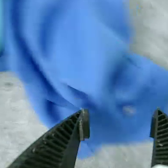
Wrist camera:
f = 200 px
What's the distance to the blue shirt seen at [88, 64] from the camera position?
It's about 173 mm away.

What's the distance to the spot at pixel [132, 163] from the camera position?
It's about 213 mm away.

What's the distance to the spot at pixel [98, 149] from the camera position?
It's about 209 mm away.

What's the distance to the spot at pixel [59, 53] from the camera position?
It's about 176 mm away.

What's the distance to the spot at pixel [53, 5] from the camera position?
It's about 166 mm away.

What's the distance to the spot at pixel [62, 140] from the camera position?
It's about 103 mm away.

